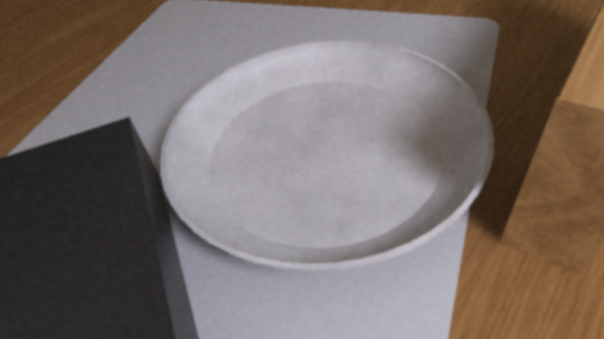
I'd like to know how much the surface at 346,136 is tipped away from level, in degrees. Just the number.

0

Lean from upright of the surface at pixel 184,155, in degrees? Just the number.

52

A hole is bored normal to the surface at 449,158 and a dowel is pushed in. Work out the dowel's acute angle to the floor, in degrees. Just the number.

65

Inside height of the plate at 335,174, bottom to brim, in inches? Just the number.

0.8

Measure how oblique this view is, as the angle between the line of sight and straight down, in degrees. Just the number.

44

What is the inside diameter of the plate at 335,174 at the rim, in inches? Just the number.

7.9

